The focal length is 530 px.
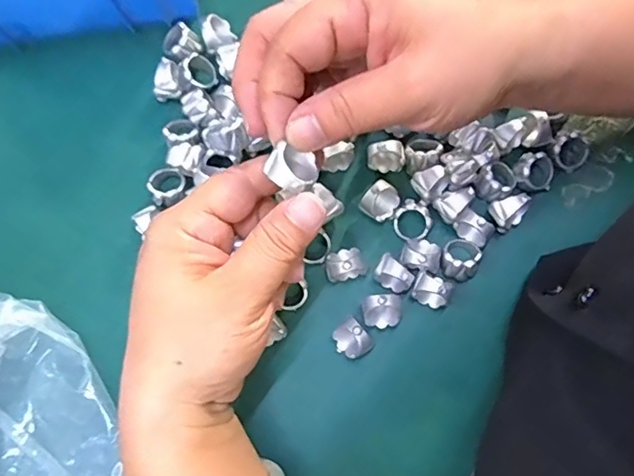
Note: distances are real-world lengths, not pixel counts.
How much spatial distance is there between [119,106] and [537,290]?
0.270 meters

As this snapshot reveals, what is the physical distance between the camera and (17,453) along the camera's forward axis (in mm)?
289

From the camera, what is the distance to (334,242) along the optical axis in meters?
0.310

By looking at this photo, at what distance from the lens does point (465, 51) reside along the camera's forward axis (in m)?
0.199

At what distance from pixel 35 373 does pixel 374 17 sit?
256 millimetres

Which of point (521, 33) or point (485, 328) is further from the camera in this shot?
point (485, 328)

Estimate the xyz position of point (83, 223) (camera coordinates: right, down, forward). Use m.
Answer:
(-0.137, -0.008, 0.324)

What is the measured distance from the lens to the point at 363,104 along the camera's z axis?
20.7 centimetres

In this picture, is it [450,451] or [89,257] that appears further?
[89,257]

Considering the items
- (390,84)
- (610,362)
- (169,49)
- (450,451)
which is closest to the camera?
(610,362)

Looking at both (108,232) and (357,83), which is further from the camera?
(108,232)

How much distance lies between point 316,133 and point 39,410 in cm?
21.8

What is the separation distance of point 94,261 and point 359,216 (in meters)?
0.156

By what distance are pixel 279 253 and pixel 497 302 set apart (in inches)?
5.56

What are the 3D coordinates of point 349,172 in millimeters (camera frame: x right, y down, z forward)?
(20, -38, 316)

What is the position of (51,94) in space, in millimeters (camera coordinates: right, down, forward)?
(-165, -89, 348)

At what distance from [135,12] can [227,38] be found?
0.056 metres

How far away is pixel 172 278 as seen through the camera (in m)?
0.209

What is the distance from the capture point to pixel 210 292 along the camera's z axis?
208 mm

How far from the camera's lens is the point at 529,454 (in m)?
0.198

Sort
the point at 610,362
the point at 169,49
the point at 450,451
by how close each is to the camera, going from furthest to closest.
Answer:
1. the point at 169,49
2. the point at 450,451
3. the point at 610,362

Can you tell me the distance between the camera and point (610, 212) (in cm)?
29.9

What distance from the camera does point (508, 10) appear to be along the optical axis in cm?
20.6
